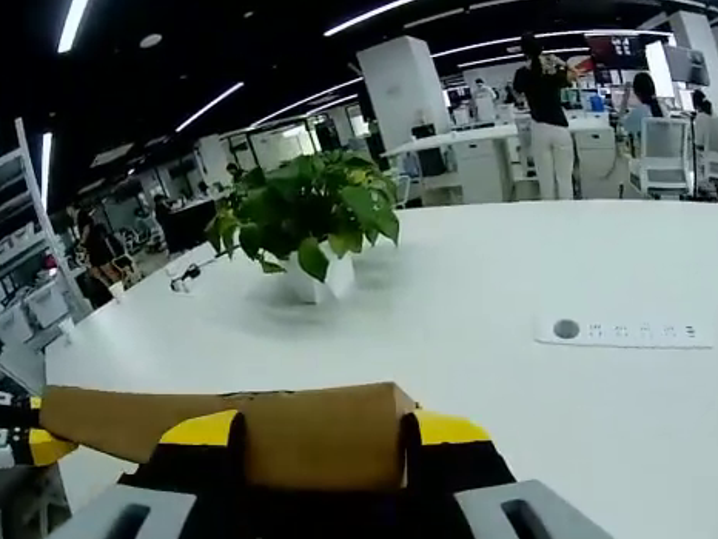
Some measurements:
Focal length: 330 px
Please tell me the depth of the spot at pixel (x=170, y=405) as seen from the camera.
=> around 0.130m
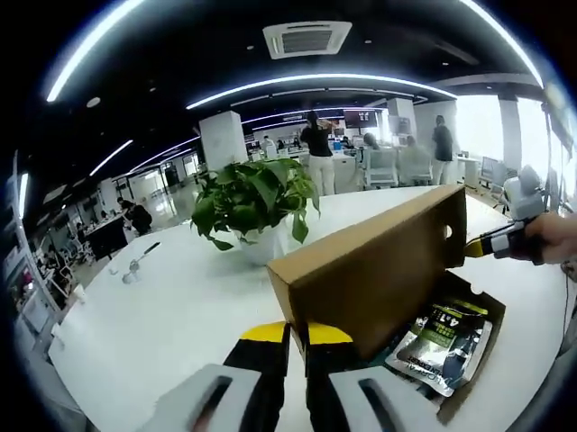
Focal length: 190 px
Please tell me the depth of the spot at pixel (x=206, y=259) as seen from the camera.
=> around 0.622m
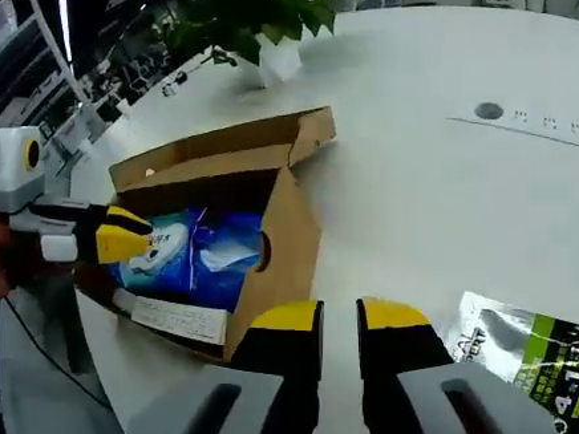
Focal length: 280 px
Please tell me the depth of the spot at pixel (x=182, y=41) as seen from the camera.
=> around 0.477m
